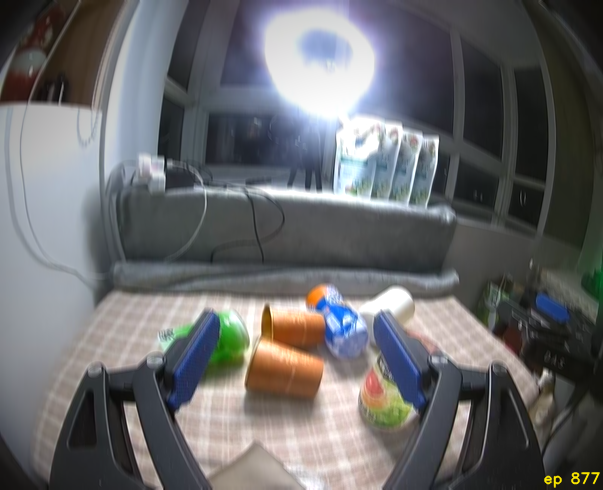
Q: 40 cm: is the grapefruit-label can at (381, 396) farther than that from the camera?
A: no
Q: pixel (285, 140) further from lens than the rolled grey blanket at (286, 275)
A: yes
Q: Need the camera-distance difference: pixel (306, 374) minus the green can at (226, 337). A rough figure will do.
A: approx. -4 cm
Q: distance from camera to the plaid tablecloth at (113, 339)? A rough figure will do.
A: approx. 27 cm
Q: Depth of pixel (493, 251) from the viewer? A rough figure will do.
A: approx. 57 cm
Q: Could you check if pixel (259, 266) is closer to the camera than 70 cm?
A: yes
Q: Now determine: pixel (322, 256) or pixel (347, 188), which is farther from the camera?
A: pixel (347, 188)
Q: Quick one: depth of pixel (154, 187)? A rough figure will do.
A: approx. 38 cm
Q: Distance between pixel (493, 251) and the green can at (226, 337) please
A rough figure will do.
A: approx. 81 cm
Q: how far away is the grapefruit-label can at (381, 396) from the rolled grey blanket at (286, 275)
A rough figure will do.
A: approx. 30 cm
